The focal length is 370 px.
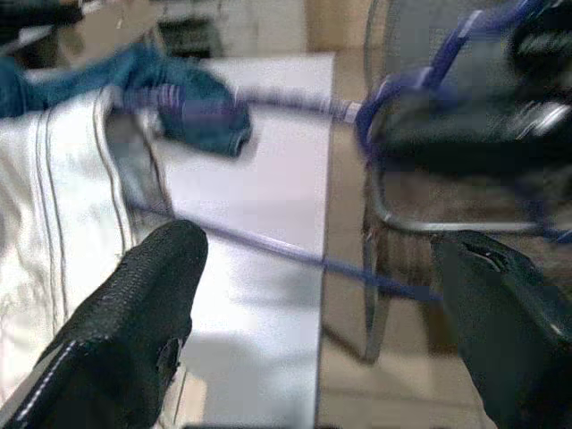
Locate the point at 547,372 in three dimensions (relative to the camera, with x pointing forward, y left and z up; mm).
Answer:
(60, -44, -26)

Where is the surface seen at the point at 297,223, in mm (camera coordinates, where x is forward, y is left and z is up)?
(292, -9, -5)

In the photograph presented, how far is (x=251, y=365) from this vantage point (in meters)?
0.209

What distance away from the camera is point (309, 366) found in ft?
0.671

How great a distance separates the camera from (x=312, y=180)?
335mm

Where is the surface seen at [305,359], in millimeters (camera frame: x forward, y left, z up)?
(208, -11, -81)

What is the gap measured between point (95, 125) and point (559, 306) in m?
0.173

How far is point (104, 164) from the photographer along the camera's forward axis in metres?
0.166

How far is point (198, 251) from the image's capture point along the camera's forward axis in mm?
96

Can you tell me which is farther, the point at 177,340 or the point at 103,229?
the point at 103,229

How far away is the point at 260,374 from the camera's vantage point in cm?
20.4

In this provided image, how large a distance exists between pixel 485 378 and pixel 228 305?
184 millimetres

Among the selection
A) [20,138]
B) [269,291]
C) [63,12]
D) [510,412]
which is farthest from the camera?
[63,12]

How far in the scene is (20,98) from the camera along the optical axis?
306mm

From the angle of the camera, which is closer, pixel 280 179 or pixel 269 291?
pixel 269 291

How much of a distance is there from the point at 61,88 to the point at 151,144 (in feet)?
1.154

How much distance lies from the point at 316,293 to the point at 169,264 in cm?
17.4

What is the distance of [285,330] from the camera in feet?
0.731

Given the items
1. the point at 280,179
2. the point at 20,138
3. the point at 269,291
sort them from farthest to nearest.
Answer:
1. the point at 280,179
2. the point at 269,291
3. the point at 20,138

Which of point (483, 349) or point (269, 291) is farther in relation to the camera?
point (269, 291)

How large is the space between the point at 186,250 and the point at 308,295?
163 millimetres

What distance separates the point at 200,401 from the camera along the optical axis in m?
0.196

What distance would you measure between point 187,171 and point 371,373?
762mm
